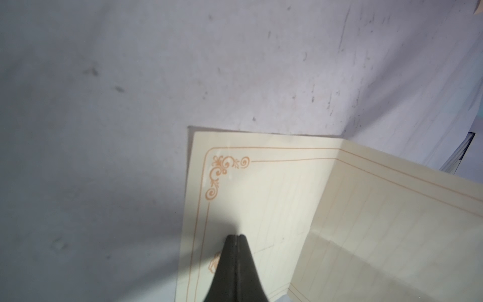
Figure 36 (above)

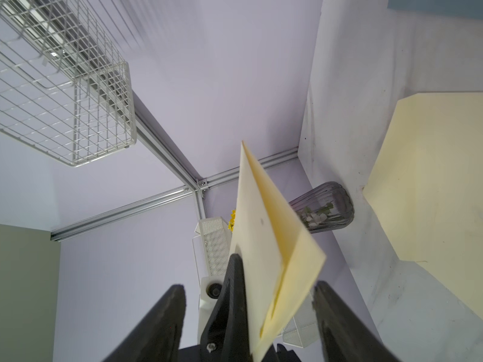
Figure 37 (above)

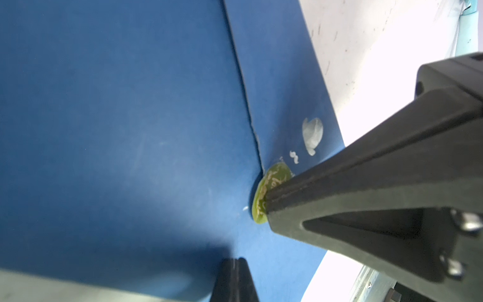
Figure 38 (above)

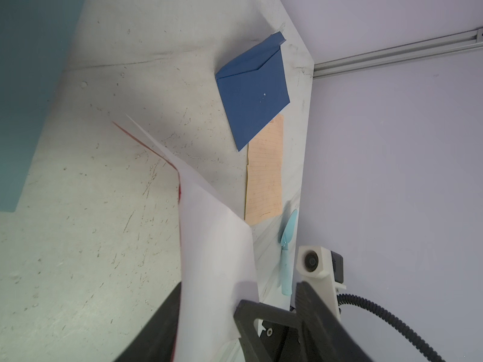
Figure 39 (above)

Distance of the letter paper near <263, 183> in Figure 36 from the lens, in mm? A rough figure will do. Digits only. 93
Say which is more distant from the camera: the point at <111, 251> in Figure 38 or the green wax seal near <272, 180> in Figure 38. green wax seal near <272, 180> in Figure 38
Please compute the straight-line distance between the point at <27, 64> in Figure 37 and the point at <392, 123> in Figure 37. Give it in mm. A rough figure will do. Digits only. 473
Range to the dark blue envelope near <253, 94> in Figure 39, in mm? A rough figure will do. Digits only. 351
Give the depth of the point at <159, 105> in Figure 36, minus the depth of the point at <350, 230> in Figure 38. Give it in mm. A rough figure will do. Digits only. -38
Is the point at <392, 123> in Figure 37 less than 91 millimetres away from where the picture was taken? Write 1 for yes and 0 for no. 0
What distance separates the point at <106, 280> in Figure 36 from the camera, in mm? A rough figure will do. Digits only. 66
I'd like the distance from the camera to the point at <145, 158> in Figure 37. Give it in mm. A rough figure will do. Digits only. 553
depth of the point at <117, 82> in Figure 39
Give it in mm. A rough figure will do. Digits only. 184
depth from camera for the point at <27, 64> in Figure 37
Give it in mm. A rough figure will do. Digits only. 285
